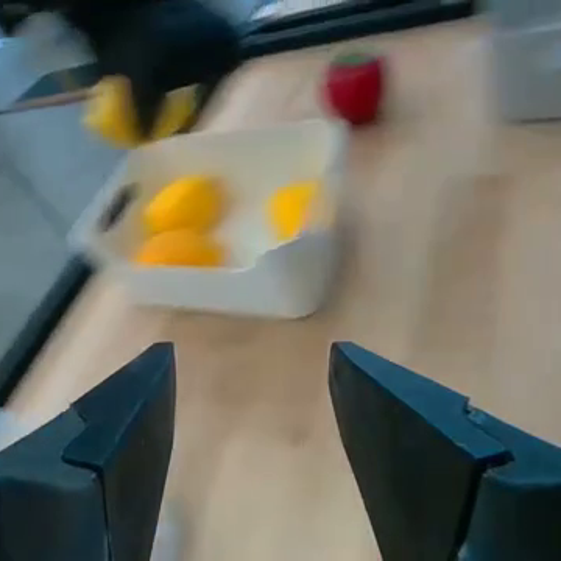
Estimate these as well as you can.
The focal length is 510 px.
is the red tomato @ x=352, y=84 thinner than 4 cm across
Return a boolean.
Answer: False
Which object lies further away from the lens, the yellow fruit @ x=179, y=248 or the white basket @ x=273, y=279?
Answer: The yellow fruit is further.
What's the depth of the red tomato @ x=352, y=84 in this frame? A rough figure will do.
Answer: Roughly 47 cm from the viewpoint.
